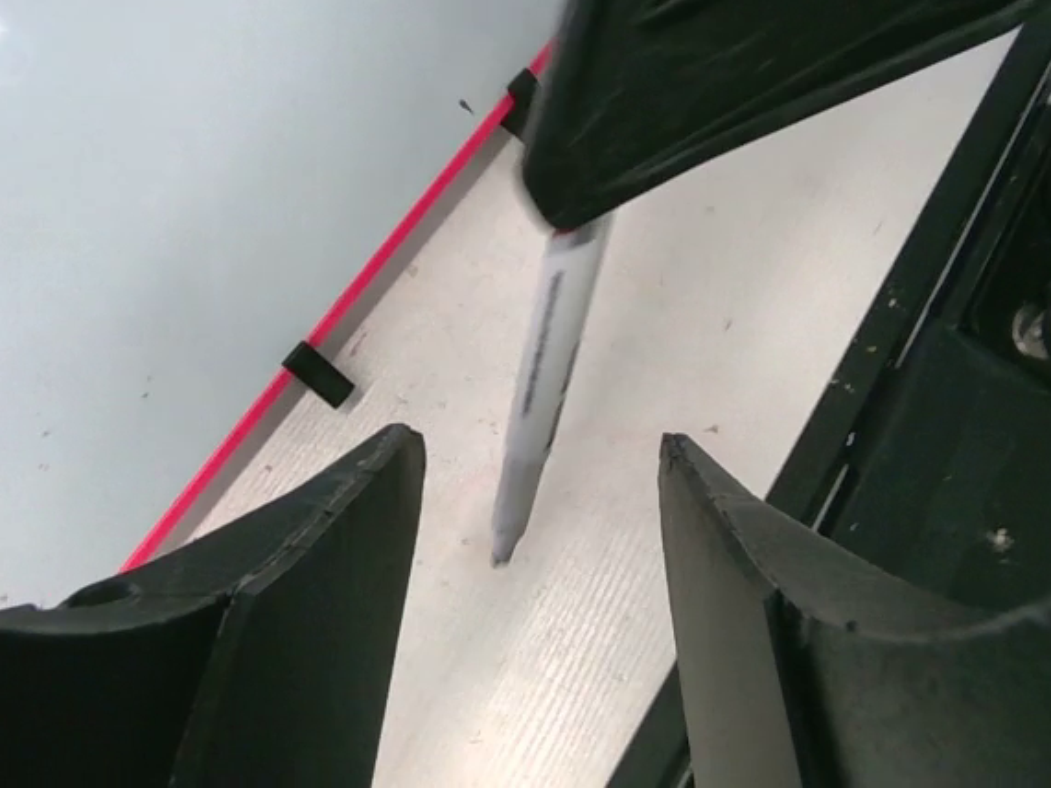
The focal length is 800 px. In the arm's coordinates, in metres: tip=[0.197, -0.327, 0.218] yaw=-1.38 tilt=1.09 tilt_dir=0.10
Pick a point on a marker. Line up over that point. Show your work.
Marker: pixel (575, 249)
Spot straight below the gripper: (474, 484)
Error right in the picture ≈ 0.004 m
Error up in the picture ≈ 0.032 m
Picture right, in the arm's axes = (cos(yaw), sin(yaw)) = (cos(-1.38), sin(-1.38)) = (0.190, -0.982)
Picture up, in the arm's axes = (-sin(yaw), cos(yaw)) = (0.982, 0.190)
Move = error right * picture right + error up * picture up = 0.004 * (0.190, -0.982) + 0.032 * (0.982, 0.190) = (0.032, 0.002) m
Goal = tip + move = (0.197, -0.327) + (0.032, 0.002) = (0.229, -0.325) m
Length of the move = sqrt(0.032^2 + 0.002^2) = 0.032 m
Lined up to begin with (within 0.02 m)? 0.032 >= 0.02, so no
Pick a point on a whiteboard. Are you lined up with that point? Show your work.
Whiteboard: pixel (135, 102)
Spot straight below the gripper: (474, 484)
Error right in the picture ≈ -0.158 m
Error up in the picture ≈ 0.165 m
Picture right, in the arm's axes = (cos(yaw), sin(yaw)) = (cos(-1.38), sin(-1.38)) = (0.190, -0.982)
Picture up, in the arm's axes = (-sin(yaw), cos(yaw)) = (0.982, 0.190)
Move = error right * picture right + error up * picture up = -0.158 * (0.190, -0.982) + 0.165 * (0.982, 0.190) = (0.132, 0.187) m
Goal = tip + move = (0.197, -0.327) + (0.132, 0.187) = (0.329, -0.140) m
Length of the move = sqrt(0.132^2 + 0.187^2) = 0.229 m
Lined up (within 0.02 m)? 0.229 >= 0.02, so no
